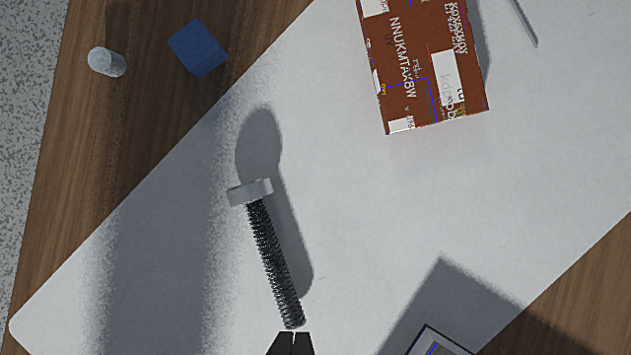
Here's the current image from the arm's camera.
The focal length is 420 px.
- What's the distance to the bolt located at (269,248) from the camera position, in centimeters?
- It's 27.7 centimeters away.
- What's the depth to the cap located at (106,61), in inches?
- That's 10.9 inches.
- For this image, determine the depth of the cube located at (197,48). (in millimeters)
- Roughly 269 millimeters from the viewpoint.
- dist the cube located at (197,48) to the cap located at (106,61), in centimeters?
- Roughly 6.3 centimeters.
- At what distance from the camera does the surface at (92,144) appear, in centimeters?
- Its depth is about 30.1 centimeters.
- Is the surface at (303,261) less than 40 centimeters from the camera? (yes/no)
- Yes
